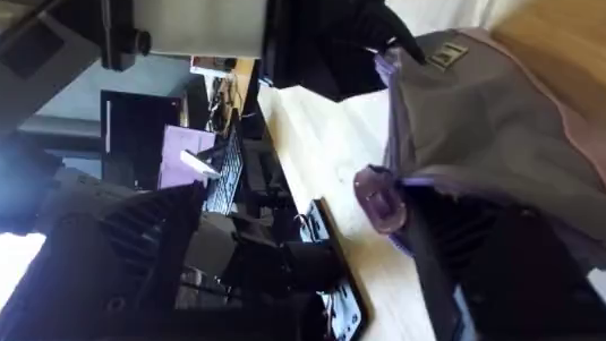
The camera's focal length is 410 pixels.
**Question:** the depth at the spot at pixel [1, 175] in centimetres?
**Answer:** ~36.8 cm

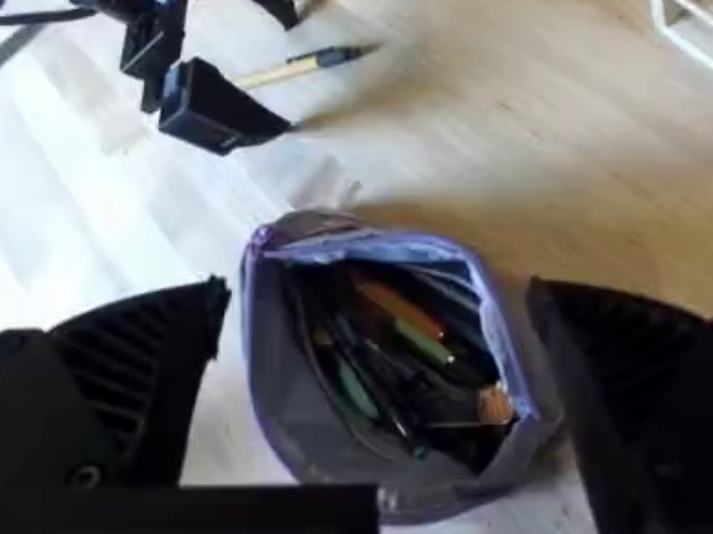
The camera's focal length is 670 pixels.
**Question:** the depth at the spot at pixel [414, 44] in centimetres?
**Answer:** ~47.3 cm

